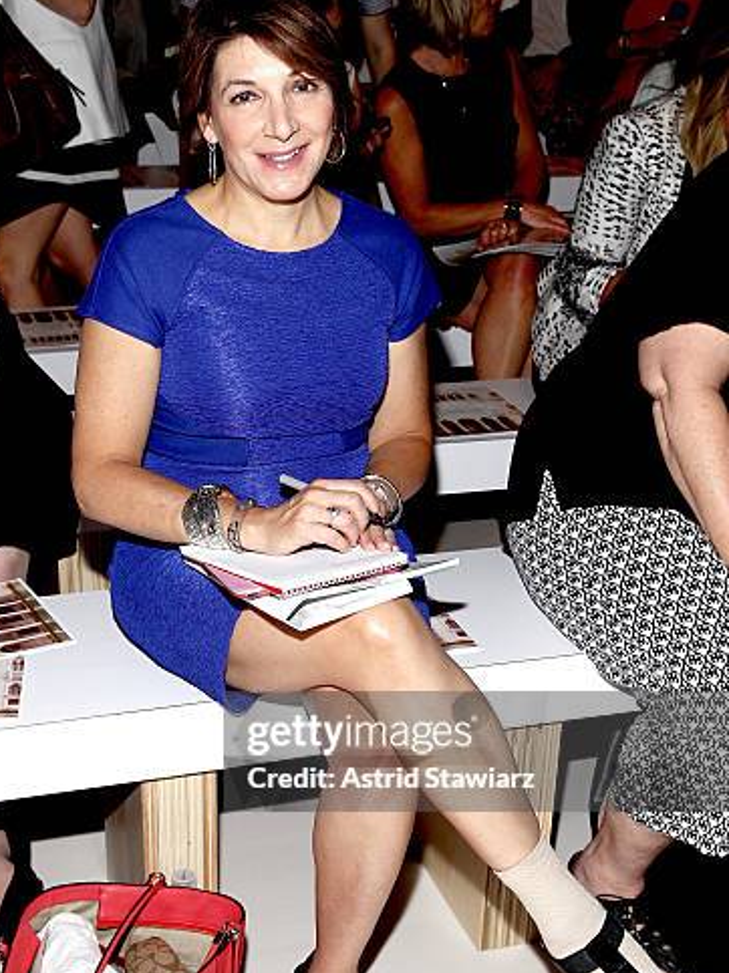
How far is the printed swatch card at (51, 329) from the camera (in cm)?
358.7
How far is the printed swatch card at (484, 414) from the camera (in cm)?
323.2
